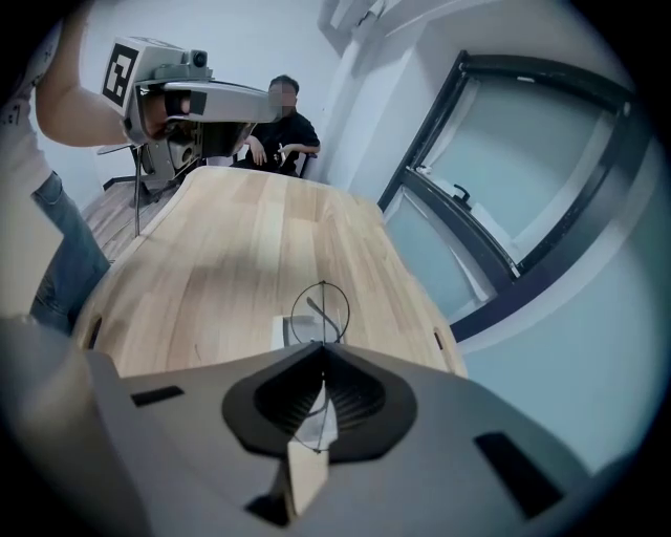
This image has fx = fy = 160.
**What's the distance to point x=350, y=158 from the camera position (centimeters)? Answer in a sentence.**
Measured from the camera, point x=350, y=158 is 95 centimeters away.

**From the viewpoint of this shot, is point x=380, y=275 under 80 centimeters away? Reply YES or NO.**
YES.

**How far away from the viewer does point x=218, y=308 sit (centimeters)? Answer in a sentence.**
The distance from the camera to point x=218, y=308 is 21 centimeters.

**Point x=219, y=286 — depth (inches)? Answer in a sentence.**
Point x=219, y=286 has a depth from the camera of 9 inches.

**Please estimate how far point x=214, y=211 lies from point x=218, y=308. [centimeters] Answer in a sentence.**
The straight-line distance between point x=214, y=211 and point x=218, y=308 is 27 centimeters.

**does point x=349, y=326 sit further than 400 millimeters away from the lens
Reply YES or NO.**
NO.

